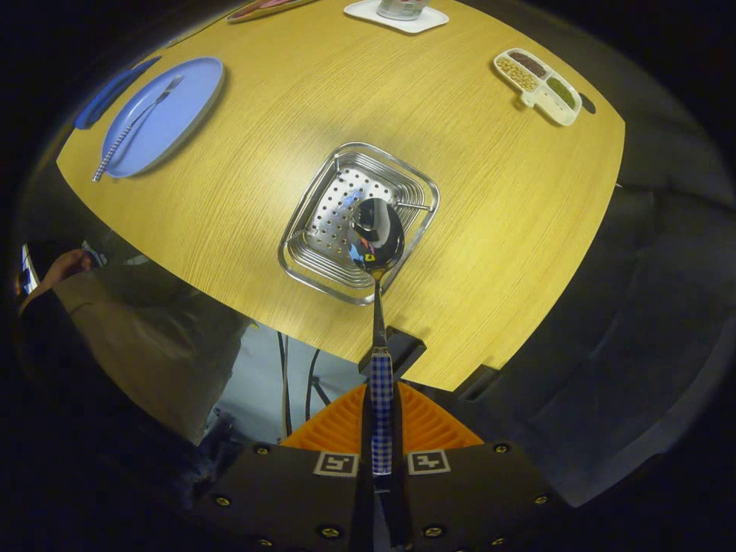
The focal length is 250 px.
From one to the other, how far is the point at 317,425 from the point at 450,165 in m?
0.274

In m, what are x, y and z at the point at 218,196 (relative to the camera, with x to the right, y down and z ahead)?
(-0.158, -0.097, 0.219)

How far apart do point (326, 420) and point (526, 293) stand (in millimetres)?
311

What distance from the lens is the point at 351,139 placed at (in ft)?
0.704

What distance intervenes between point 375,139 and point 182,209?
0.738ft

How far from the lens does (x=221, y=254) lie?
0.241 m

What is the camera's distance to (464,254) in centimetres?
26.5

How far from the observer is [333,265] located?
9.98 inches

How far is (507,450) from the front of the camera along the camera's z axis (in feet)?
0.180

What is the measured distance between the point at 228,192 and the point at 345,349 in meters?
0.245

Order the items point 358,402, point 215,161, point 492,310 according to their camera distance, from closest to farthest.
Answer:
point 358,402 < point 215,161 < point 492,310

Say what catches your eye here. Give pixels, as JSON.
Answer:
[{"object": "fork", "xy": [119, 140]}, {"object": "wire cutlery holder", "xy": [317, 253]}, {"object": "white divided dish", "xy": [540, 86]}, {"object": "white tray", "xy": [421, 21]}, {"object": "blue plate", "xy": [182, 100]}, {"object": "spoon", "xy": [378, 238]}]

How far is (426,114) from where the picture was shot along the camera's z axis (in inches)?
8.19

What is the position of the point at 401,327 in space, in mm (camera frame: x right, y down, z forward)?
(39, 69, 286)

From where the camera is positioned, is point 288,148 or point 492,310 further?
point 492,310

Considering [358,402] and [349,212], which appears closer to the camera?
[358,402]

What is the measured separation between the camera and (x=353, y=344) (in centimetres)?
29.1

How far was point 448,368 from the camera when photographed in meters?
0.318
